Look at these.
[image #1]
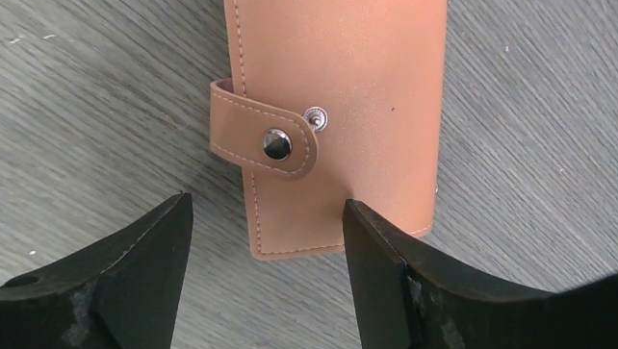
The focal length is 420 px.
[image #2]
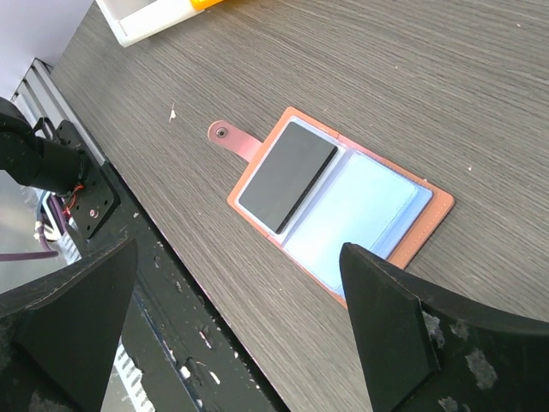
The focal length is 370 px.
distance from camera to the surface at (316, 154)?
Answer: 0.309 metres or so.
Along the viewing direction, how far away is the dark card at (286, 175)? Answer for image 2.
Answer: 0.318 metres or so.
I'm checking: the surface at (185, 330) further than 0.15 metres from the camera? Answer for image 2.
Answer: Yes
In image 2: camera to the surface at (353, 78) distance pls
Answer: Close to 0.313 metres.
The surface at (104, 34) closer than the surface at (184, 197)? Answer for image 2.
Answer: No
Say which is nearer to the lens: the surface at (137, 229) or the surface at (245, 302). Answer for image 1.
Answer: It's the surface at (137, 229).
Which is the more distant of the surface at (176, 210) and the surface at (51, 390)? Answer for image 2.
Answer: The farther one is the surface at (176, 210).
